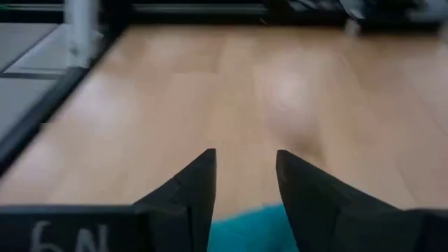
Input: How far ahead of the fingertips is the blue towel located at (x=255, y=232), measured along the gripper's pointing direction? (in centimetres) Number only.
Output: 0.5
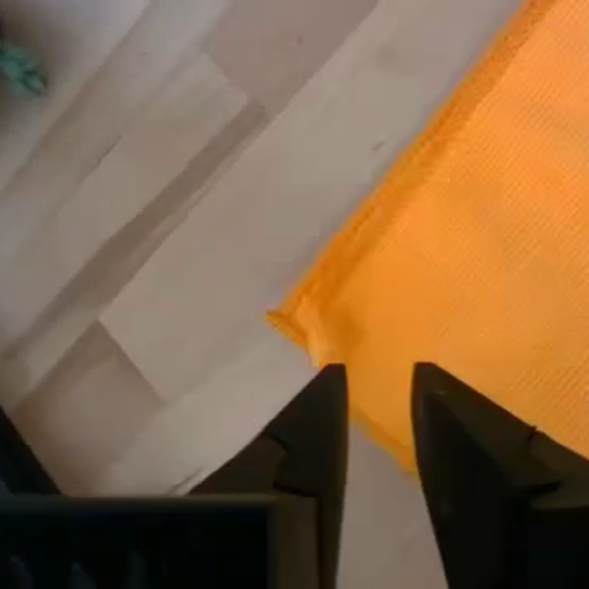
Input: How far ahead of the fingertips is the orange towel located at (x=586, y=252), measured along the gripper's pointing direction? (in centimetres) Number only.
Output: 6.7
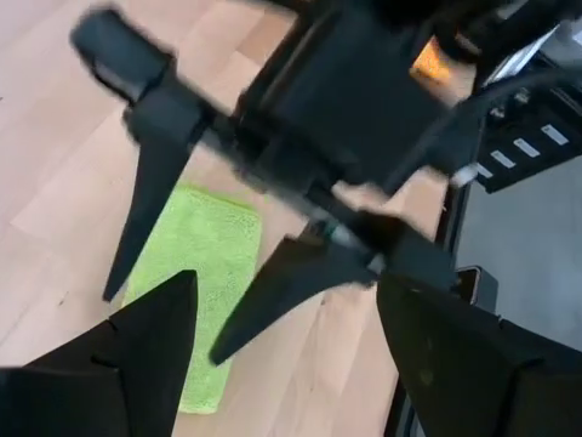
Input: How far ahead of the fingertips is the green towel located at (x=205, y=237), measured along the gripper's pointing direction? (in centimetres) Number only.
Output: 19.5
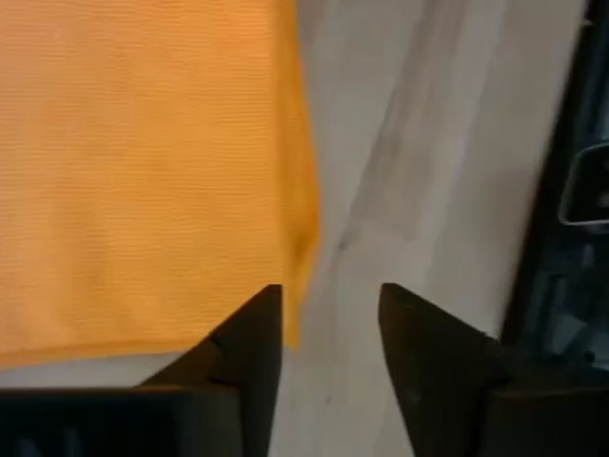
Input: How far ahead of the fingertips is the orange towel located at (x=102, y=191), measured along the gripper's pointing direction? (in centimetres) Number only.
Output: 7.0
